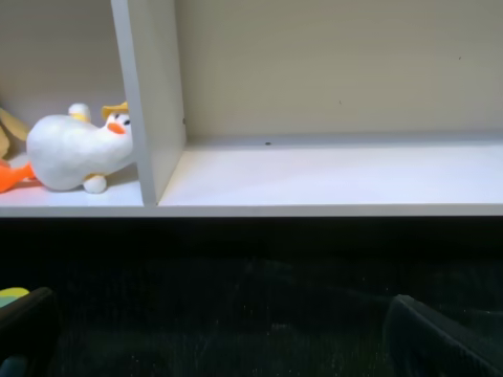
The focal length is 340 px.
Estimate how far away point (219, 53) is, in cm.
45.2
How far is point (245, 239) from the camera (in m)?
0.379
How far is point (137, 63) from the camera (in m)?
0.296
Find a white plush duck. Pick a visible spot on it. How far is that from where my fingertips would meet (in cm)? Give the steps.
Where the fingertips would meet: at (226, 293), depth ≈ 9.8 cm
White plush duck: at (79, 152), depth ≈ 35.1 cm
Forward = object depth - fingertip depth = 35.1 - 9.8 = 25.3 cm
Right of the fingertips ≈ -15.0 cm
Down from the fingertips ≈ -7.0 cm
Total distance = √(forward² + right² + down²) = √(25.3² + (-15.0)² + (-7.0)²) = 30.2 cm
